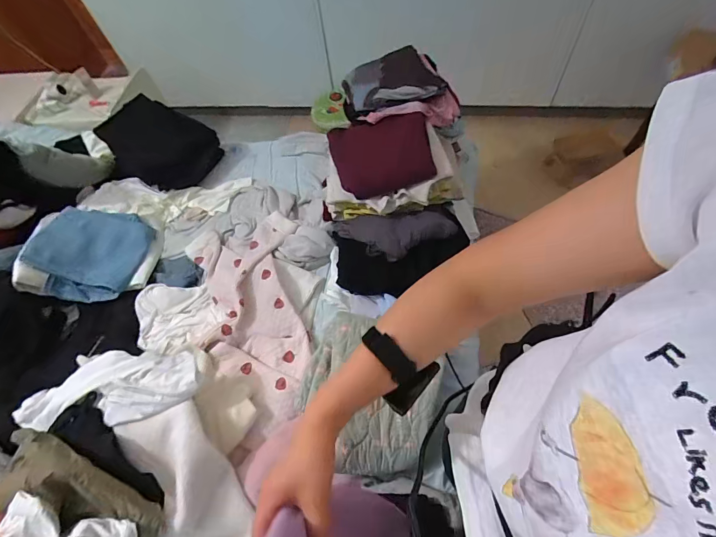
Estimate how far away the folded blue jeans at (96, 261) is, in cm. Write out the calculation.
Opposite edges: (20, 249), (156, 264)
Real size ~ 41.6 cm
Apparent size = sqrt((156 - 20)**2 + (264 - 249)**2) = 137 px
Focal length ~ 360 px
Depth = focal length * real size / apparent size = 360 * 41.6 / 137 = 109.3 cm
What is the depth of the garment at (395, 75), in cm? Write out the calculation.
Opposite edges: (346, 96), (435, 66)
Real size ~ 26.6 cm
Apparent size = sqrt((435 - 346)**2 + (96 - 66)**2) = 94 px
Depth = focal length * real size / apparent size = 360 * 26.6 / 94 = 101.9 cm
